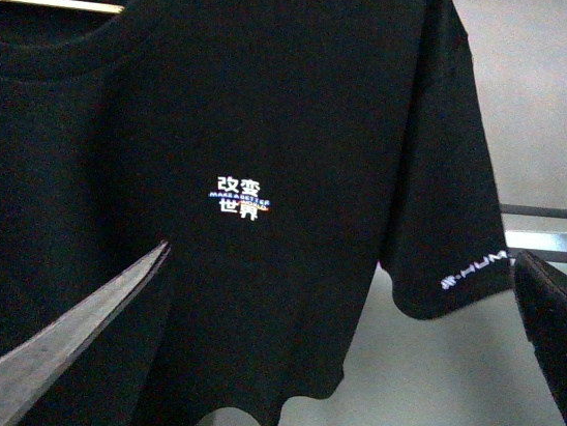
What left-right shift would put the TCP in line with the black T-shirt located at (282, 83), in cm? Roughly 2.3 cm to the left.
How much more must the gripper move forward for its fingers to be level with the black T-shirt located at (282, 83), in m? Roughly 0.186 m ahead of the tips.
